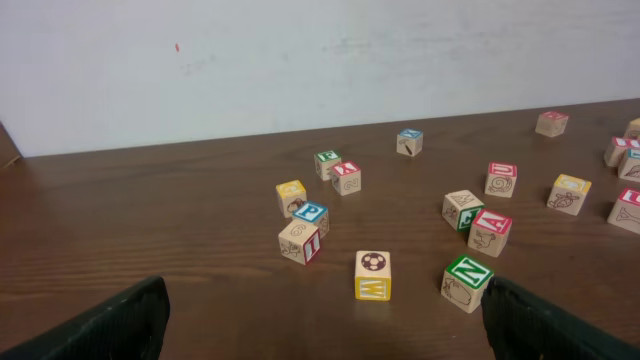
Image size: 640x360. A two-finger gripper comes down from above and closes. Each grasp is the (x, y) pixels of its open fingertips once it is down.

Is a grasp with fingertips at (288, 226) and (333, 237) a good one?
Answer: Yes

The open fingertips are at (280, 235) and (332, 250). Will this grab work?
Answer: Yes

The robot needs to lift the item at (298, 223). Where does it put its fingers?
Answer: [[274, 231], [340, 251]]

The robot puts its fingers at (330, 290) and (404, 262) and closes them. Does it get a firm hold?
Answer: Yes

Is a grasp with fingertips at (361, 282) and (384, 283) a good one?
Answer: No

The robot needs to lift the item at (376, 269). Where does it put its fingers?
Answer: [[344, 281], [401, 284]]

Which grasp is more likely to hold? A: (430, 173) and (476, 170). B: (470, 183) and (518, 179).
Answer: B

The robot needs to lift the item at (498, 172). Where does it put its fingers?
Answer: [[475, 182], [522, 189]]

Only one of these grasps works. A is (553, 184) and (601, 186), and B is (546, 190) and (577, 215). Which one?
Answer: B

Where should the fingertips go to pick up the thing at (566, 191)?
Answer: [[540, 193], [593, 209]]

